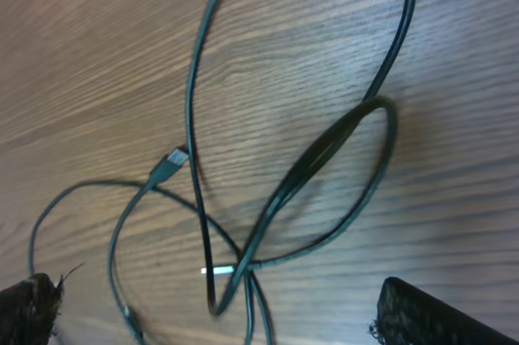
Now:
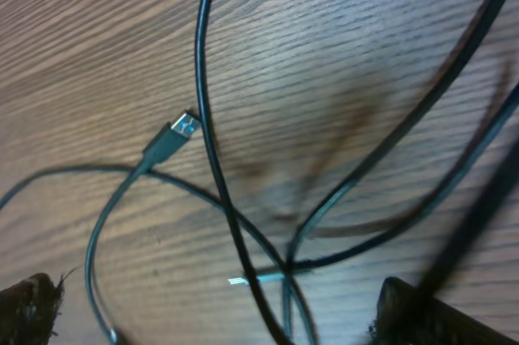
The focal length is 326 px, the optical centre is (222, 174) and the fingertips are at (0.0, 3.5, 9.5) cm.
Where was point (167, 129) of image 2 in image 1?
[165, 158]
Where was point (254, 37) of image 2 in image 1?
[225, 97]
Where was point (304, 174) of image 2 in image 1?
[259, 196]
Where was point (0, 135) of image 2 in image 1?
[53, 154]
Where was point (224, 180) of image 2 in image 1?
[201, 198]
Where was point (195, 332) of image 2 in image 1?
[185, 312]
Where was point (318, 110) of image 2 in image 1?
[268, 150]
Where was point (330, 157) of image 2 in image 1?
[277, 184]
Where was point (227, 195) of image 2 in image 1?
[206, 209]
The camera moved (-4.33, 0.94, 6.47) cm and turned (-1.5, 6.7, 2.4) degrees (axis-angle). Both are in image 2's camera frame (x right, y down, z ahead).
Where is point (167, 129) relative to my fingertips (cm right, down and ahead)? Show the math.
In image 1: (165, 158)
Lens distortion: small
With the camera's turn undone = (165, 158) rotated by (1.5, -6.7, -2.4) degrees = (124, 152)
Parallax in x = 124 - 167 = -43 px
Pixels from centre = 124 - 222 = -98 px
Depth = (focal length * move right - pixels from centre * move ahead) / parallax = (326 * (-4.33) - (-98) * 6.47) / (-43) = (-1411.58 - (-634.06)) / (-43) = -777.52 / (-43) = 18.1 cm
Right of the camera = (x - centre x) * depth / focal length = (167 - 222) * 18.1 / 326 = -3.1 cm
Down from the camera = (y - centre y) * depth / focal length = (129 - 174) * 18.1 / 326 = -2.5 cm
Offset = (right, down, depth) - fingertips = (-3.1, -2.5, 18.1) - (0.0, 3.5, 9.5) = (-3.1, -6.0, 8.6) cm
Is that point where the fingertips would close? no
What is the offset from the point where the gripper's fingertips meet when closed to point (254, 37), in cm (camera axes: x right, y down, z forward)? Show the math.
In image 1: (225, 97)
Lens distortion: small
With the camera's turn undone = (225, 97) rotated by (1.5, -6.7, -2.4) degrees = (183, 88)
Parallax in x = 183 - 254 = -71 px
Pixels from centre = 183 - 222 = -39 px
Depth = (focal length * move right - pixels from centre * move ahead) / parallax = (326 * (-4.33) - (-39) * 6.47) / (-71) = (-1411.58 - (-252.33)) / (-71) = -1159.25 / (-71) = 16.3 cm
Right of the camera = (x - centre x) * depth / focal length = (254 - 222) * 16.3 / 326 = 1.6 cm
Down from the camera = (y - centre y) * depth / focal length = (37 - 174) * 16.3 / 326 = -6.8 cm
Offset = (right, down, depth) - fingertips = (1.6, -6.8, 16.3) - (0.0, 3.5, 9.5) = (1.6, -10.3, 6.8) cm
Is that point where the fingertips would close? no
